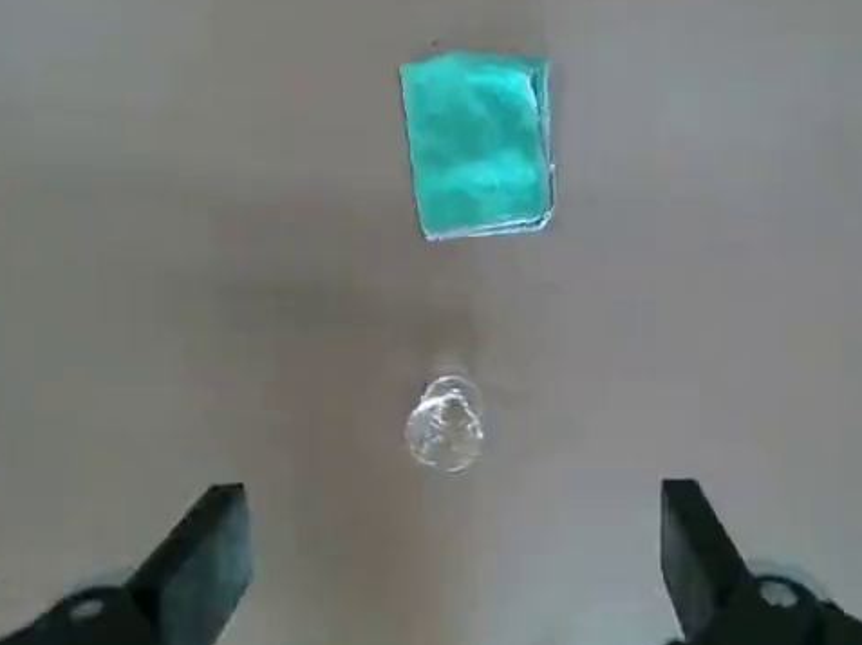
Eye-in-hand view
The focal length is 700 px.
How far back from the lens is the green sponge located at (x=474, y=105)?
566mm

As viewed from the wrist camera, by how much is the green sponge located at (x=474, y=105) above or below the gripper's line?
114mm up

